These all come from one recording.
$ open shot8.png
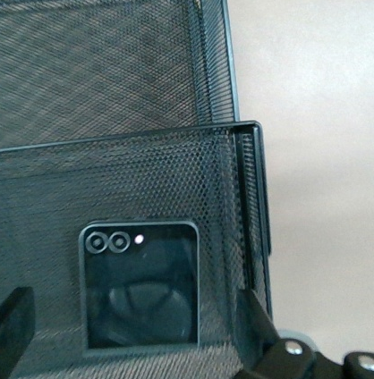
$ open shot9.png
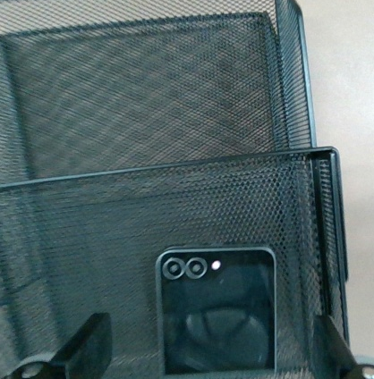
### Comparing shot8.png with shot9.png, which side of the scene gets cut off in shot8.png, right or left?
left

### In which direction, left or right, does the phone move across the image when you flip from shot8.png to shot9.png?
right

